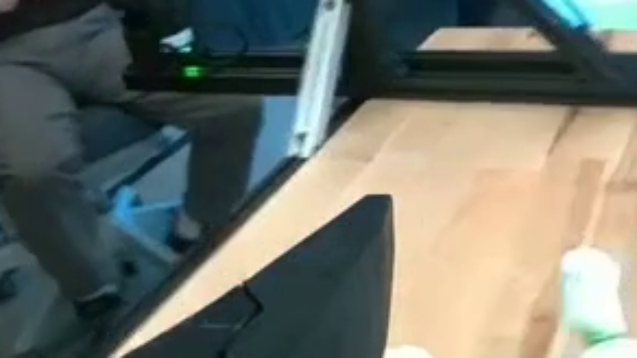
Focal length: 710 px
1. Determine the distance from the point at (31, 317) to the point at (574, 177).
Options: 1.11 metres | 1.61 metres
1.61 metres
2. Work out how much farther the point at (31, 317) lies from the camera than the point at (457, 53) does.
Options: 0.33 metres | 1.20 metres | 0.63 metres
1.20 metres
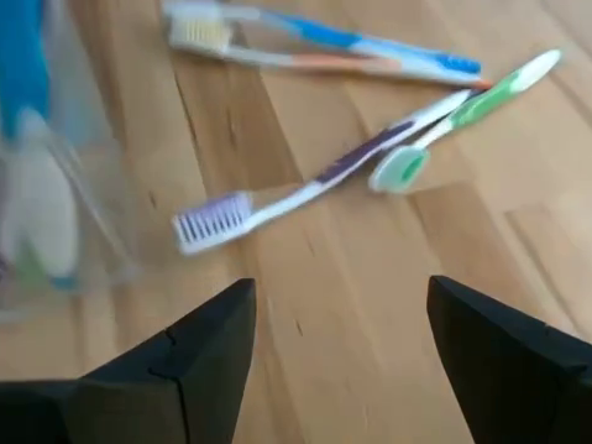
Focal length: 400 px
3. Determine the distance from the point at (247, 72) to the point at (572, 94).
Options: 0.20 metres | 0.36 metres | 0.11 metres
0.20 metres
4. Work out how much farther the point at (519, 27) lies from the camera than the point at (247, 72) does.
Options: 0.09 metres | 0.27 metres | 0.05 metres | 0.16 metres
0.05 metres
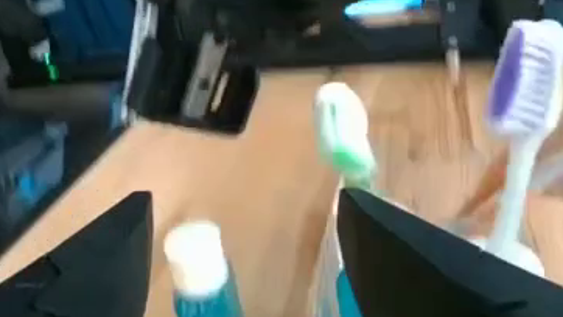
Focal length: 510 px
5. Determine the distance from the point at (28, 278) to the point at (5, 103).
Options: 1.59 metres | 0.90 metres
1.59 metres
6. Work out how much farther the point at (428, 198) lies from the camera than the point at (28, 278) does.
Options: 0.28 metres | 0.55 metres
0.28 metres
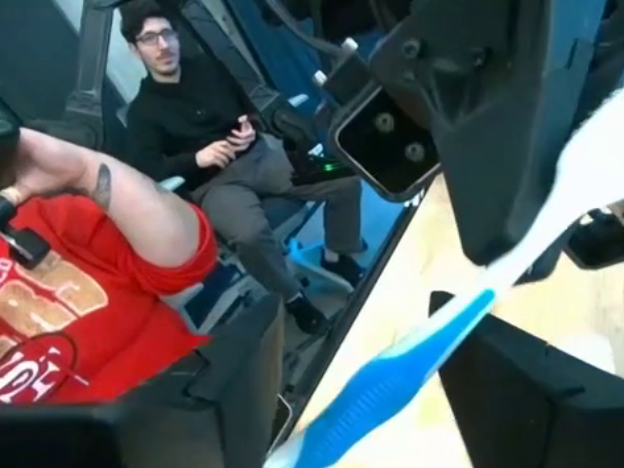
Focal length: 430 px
7. Determine the distance from the point at (468, 46) to the point at (255, 37).
Options: 0.24 metres | 0.52 metres | 2.50 metres | 1.14 metres
2.50 metres
8. Work out how much farther the point at (255, 37) lies from the camera than the point at (468, 46) does.
Options: 4.16 metres | 2.25 metres | 1.21 metres | 0.65 metres
2.25 metres
